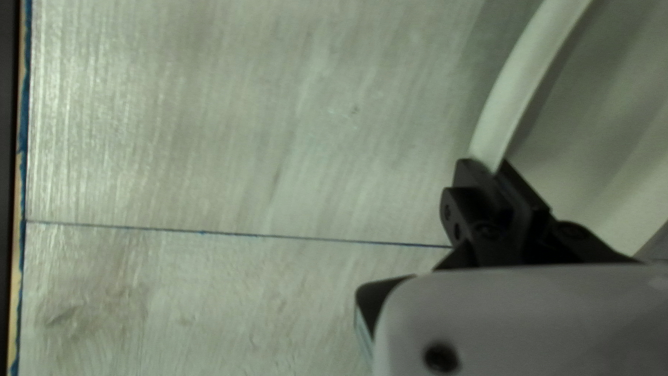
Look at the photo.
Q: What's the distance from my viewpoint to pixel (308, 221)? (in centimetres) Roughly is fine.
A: About 26 centimetres.
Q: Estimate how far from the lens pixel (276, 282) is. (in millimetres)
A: About 269 millimetres.
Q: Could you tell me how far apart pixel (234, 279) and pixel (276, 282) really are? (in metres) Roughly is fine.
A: About 0.03 metres.
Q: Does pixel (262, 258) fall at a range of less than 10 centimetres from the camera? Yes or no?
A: No.
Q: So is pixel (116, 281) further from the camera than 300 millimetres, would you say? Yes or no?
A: No.
